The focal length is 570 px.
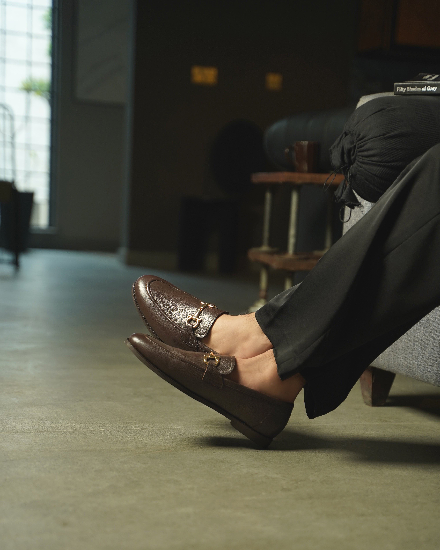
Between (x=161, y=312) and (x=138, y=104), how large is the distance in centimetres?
402

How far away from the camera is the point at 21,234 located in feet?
16.3

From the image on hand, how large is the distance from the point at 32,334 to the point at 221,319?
42.3 inches

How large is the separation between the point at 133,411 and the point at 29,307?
4.80 feet

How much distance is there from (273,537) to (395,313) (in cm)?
35

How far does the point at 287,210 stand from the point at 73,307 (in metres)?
2.74

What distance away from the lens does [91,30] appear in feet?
20.3

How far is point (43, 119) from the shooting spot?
648 cm

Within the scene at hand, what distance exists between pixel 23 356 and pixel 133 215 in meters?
3.37

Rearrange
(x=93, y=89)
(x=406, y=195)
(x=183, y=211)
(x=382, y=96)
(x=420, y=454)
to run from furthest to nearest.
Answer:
(x=93, y=89) → (x=183, y=211) → (x=382, y=96) → (x=420, y=454) → (x=406, y=195)

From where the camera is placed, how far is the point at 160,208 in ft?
16.0

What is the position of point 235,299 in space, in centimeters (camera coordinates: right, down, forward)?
(8, 13, 306)

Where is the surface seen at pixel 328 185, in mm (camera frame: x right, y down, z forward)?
(229, -188, 1210)

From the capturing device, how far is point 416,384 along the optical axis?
1500 millimetres

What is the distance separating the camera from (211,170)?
16.1 feet

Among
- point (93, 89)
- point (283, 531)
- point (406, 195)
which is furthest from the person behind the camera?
point (93, 89)

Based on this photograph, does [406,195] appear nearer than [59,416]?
Yes

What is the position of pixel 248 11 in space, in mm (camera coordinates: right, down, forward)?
(241, -2203, 4805)

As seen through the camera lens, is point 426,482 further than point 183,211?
No

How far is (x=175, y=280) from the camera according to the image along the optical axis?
3.87 meters

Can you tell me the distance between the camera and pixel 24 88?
20.9ft

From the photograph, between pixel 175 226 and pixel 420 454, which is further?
pixel 175 226

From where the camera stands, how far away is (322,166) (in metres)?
2.37
